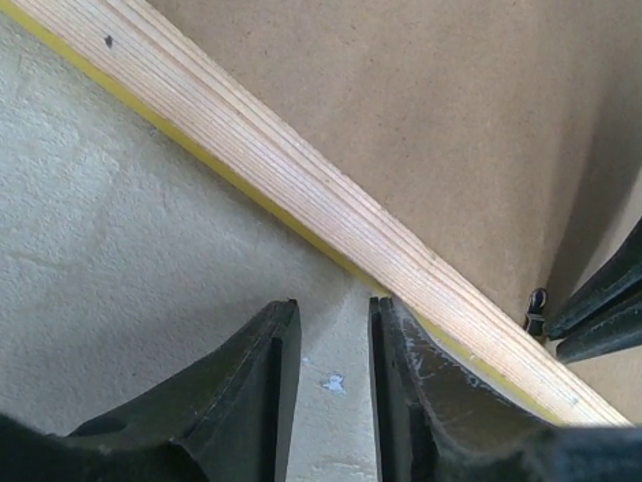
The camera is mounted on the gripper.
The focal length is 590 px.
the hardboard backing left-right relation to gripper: right
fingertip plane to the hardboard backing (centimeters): 6
